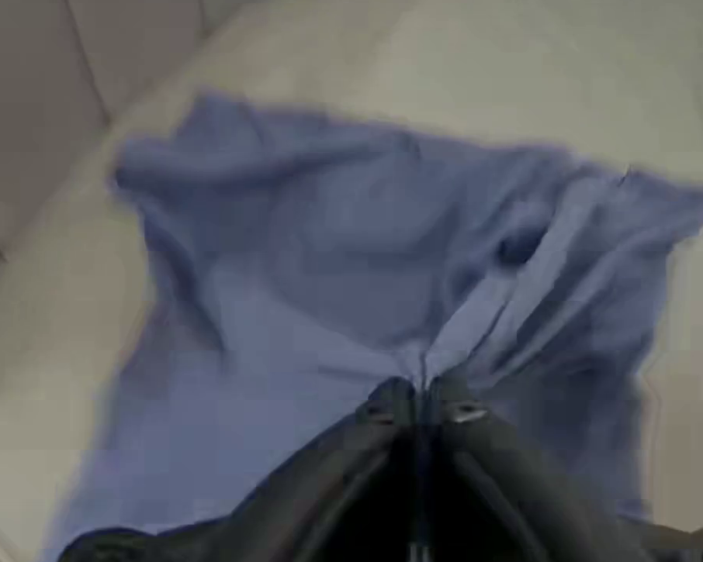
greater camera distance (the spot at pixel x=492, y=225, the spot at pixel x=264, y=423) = the spot at pixel x=492, y=225
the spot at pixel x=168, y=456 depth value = 9.3in
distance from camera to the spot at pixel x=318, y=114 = 15.1in
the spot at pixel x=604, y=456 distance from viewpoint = 8.3in
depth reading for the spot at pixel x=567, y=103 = 14.7in
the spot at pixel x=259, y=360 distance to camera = 10.3in
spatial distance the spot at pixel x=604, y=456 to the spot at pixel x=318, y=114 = 13.8in
